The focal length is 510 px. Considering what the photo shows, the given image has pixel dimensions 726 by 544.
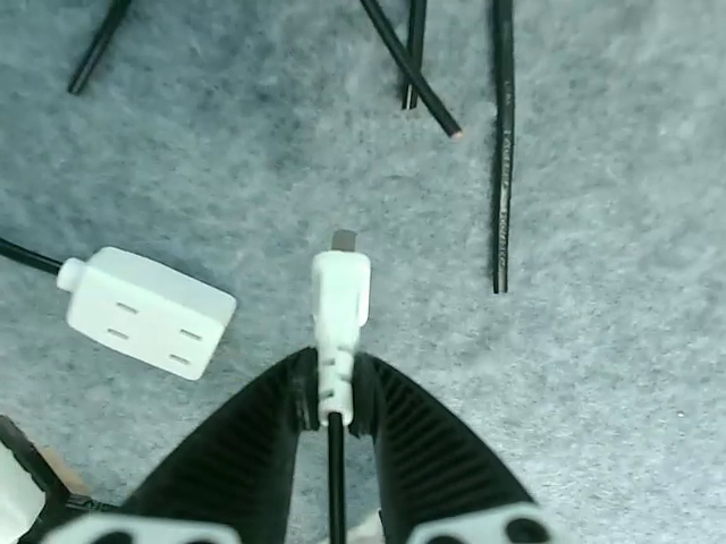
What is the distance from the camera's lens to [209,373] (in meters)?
0.204

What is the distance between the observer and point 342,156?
16.0 cm

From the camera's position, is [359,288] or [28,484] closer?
[359,288]

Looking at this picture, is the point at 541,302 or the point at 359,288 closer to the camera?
the point at 359,288

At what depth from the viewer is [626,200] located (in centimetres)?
16.9

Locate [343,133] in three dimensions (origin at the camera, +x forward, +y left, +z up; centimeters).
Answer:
(15.6, 1.0, 4.3)

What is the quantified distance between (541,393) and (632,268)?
0.209 ft

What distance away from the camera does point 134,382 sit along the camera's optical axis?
205 mm

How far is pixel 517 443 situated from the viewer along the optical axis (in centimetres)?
22.6

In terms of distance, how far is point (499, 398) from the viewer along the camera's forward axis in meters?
0.213

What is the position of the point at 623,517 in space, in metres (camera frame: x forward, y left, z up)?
(0.256, -0.123, -0.122)

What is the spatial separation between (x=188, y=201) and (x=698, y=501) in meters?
0.272

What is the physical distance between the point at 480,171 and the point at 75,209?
132 mm

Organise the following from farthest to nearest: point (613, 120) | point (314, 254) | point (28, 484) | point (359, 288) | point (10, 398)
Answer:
point (28, 484), point (10, 398), point (314, 254), point (613, 120), point (359, 288)

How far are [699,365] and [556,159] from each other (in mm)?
113

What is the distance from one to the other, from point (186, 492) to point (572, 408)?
0.176 meters

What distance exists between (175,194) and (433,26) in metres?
0.094

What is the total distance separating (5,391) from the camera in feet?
0.674

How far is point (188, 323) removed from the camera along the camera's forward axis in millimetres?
166

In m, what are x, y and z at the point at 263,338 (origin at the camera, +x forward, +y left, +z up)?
(0.195, 0.043, -0.025)

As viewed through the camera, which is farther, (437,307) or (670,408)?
(670,408)

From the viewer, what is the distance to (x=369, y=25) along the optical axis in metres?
0.141

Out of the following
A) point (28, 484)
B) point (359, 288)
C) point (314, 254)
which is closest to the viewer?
point (359, 288)
